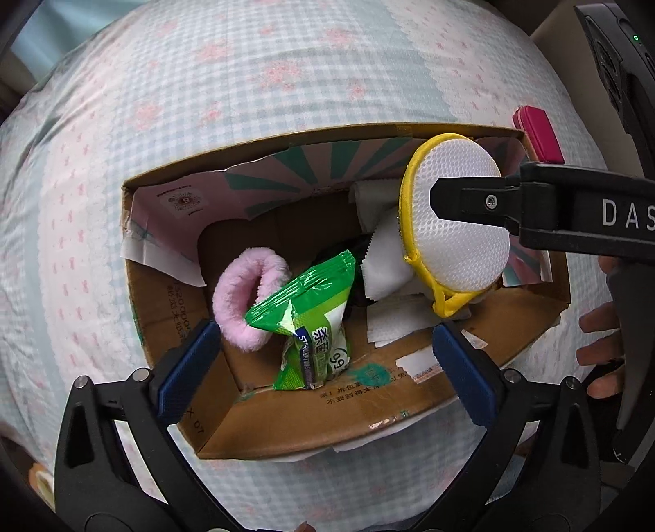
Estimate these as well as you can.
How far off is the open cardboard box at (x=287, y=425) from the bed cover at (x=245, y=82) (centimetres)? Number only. 36.5
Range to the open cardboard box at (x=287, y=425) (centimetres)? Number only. 13.2
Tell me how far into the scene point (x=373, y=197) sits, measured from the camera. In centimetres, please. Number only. 20.5
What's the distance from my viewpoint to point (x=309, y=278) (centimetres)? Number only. 15.8
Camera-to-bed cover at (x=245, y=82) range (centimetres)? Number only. 26.0
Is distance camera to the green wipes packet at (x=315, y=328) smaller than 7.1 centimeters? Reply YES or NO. NO
